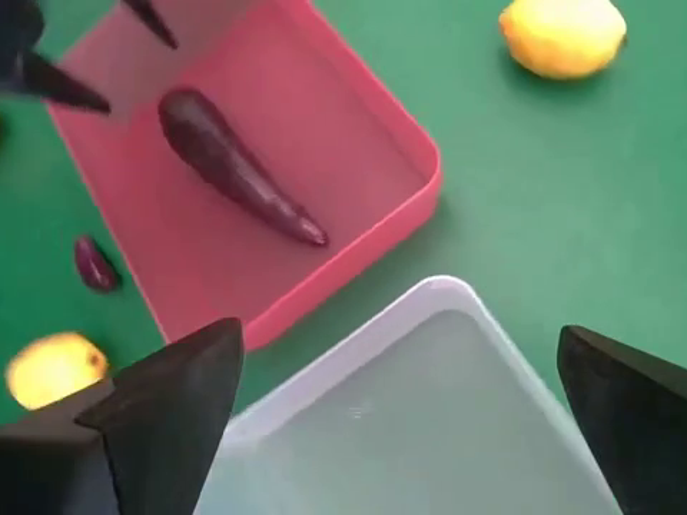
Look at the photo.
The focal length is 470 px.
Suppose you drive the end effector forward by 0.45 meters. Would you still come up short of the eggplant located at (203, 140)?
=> No
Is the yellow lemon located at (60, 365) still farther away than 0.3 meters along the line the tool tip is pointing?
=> No
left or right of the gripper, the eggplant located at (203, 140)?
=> Left
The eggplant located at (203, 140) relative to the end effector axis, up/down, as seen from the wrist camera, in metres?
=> Up: 0.021 meters
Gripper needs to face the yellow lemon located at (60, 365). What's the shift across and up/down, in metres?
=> Left: 0.213 meters / down: 0.118 meters
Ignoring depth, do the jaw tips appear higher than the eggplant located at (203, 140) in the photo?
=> No
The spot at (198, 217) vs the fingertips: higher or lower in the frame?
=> Higher
